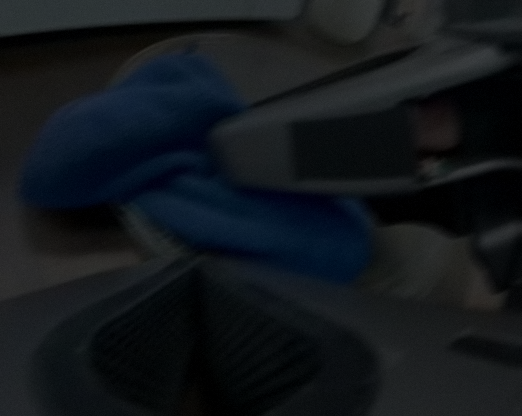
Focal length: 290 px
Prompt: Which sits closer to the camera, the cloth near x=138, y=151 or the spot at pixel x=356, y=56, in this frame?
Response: The cloth near x=138, y=151

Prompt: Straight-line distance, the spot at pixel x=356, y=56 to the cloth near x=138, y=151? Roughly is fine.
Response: 39 centimeters

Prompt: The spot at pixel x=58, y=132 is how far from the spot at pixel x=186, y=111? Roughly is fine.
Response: 5 centimeters

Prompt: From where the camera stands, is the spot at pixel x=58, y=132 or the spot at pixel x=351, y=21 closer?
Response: The spot at pixel x=58, y=132

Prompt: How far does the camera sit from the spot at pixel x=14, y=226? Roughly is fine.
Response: 10 centimeters

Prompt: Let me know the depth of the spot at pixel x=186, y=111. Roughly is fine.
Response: 10 centimeters

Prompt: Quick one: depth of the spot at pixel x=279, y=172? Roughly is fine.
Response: 9 centimeters

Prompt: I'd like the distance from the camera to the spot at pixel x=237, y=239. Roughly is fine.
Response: 10 centimeters

